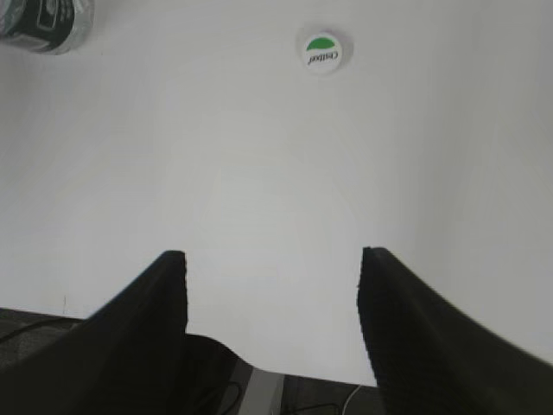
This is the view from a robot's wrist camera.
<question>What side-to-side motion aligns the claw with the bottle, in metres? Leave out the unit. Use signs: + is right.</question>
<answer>-0.157</answer>
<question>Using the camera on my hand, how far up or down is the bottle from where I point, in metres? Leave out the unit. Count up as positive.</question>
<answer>+0.055</answer>
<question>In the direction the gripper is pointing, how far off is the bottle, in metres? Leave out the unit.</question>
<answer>0.222</answer>
